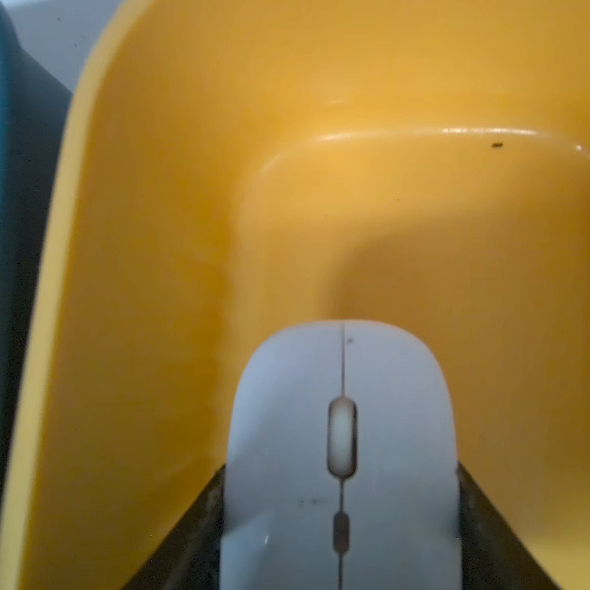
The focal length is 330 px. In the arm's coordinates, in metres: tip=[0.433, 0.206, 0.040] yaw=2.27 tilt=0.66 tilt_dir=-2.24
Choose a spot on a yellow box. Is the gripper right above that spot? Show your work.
Yellow box: pixel (529, 179)
Where the gripper would land: (342, 479)
Offset right in the picture ≈ 0.064 m
Offset up in the picture ≈ 0.092 m
Picture right, in the arm's axes = (cos(yaw), sin(yaw)) = (cos(2.27), sin(2.27)) = (-0.644, 0.765)
Picture up, in the arm's axes = (-sin(yaw), cos(yaw)) = (-0.765, -0.644)
Move = offset right × picture right + offset up × picture up = 0.064 × (-0.644, 0.765) + 0.092 × (-0.765, -0.644) = (-0.112, -0.010) m
New position = tip + move = (0.433, 0.206) + (-0.112, -0.010) = (0.321, 0.196) m
Distance to move = √((-0.112)² + (-0.010)²) = 0.112 m
Lined up (within 0.02 m)? 0.112 ≥ 0.02, so no
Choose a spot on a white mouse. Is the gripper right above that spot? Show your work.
White mouse: pixel (341, 484)
Where the gripper would land: (342, 479)
Offset right in the picture ≈ 0.003 m
Offset up in the picture ≈ 0.007 m
Picture right, in the arm's axes = (cos(yaw), sin(yaw)) = (cos(2.27), sin(2.27)) = (-0.644, 0.765)
Picture up, in the arm's axes = (-sin(yaw), cos(yaw)) = (-0.765, -0.644)
Move = offset right × picture right + offset up × picture up = 0.003 × (-0.644, 0.765) + 0.007 × (-0.765, -0.644) = (-0.007, -0.002) m
New position = tip + move = (0.433, 0.206) + (-0.007, -0.002) = (0.426, 0.204) m
Distance to move = √((-0.007)² + (-0.002)²) = 0.007 m
Lined up (within 0.02 m)? 0.007 < 0.02, so yes
